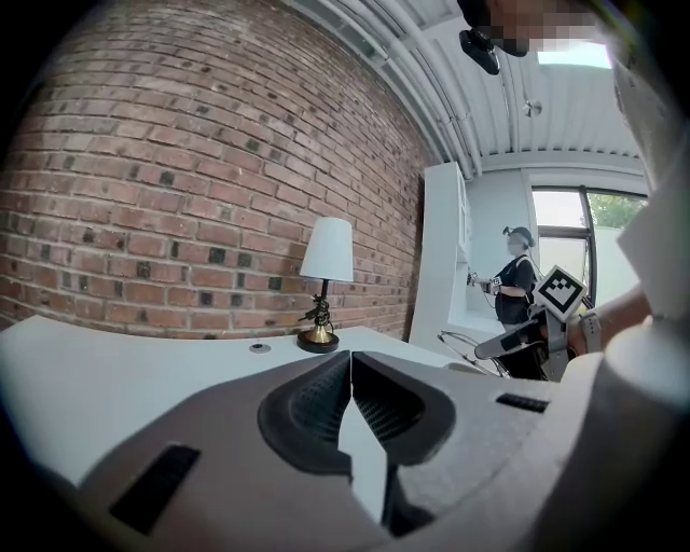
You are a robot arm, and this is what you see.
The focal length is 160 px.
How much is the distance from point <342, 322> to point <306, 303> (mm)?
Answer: 206 mm
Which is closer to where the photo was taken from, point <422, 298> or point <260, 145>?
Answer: point <260, 145>
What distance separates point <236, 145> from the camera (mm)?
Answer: 342 mm
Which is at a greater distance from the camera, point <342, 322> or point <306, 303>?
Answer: point <342, 322>
